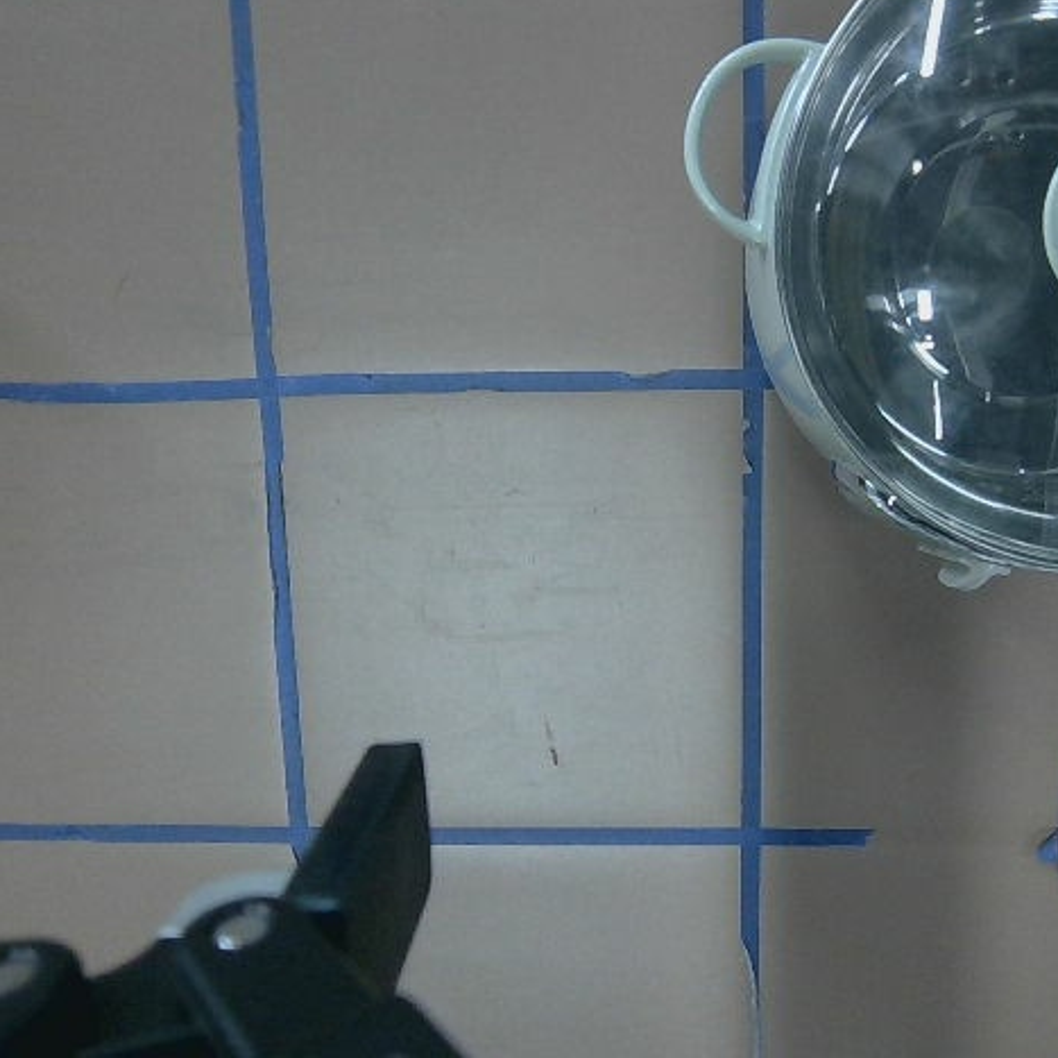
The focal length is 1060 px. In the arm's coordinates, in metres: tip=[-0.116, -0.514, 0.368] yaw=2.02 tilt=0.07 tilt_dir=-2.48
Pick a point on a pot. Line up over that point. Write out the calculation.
Pot: at (1052, 232)
Spot straight below the gripper: (719, 487)
Offset right in the picture ≈ 0.105 m
Offset up in the picture ≈ 0.100 m
Picture right, in the arm's axes = (cos(yaw), sin(yaw)) = (cos(2.02), sin(2.02)) = (-0.434, 0.901)
Picture up, in the arm's axes = (-sin(yaw), cos(yaw)) = (-0.901, -0.434)
Move = offset right · picture right + offset up · picture up = 0.105 · (-0.434, 0.901) + 0.100 · (-0.901, -0.434) = (-0.136, 0.051) m
Goal = tip + move = (-0.116, -0.514) + (-0.136, 0.051) = (-0.252, -0.463) m
Length of the move = √((-0.136)² + 0.051²) = 0.145 m
Lined up to begin with (within 0.02 m)? 0.145 ≥ 0.02, so no
